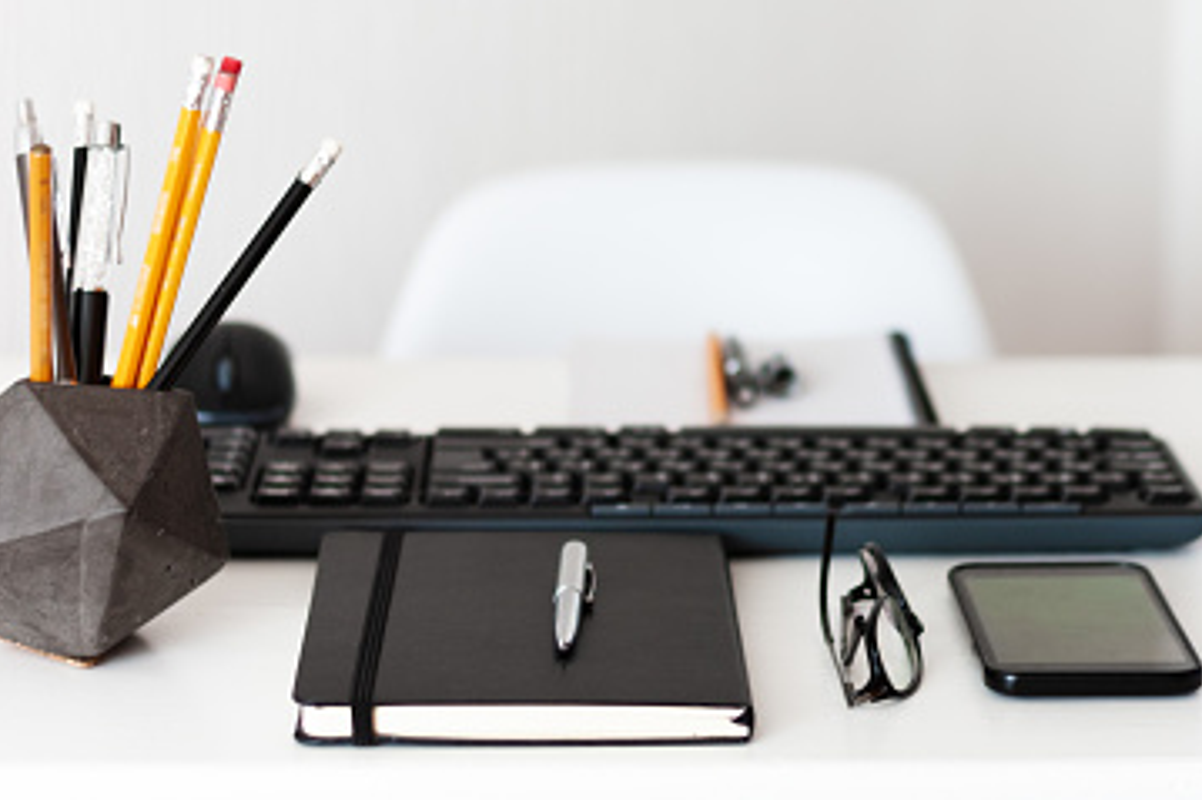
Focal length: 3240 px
Please compute the straight-line distance between the black pencil at [246, 266] and the yellow pencil at [162, 229]. [cm] Round it. Just the number. Answer: 3
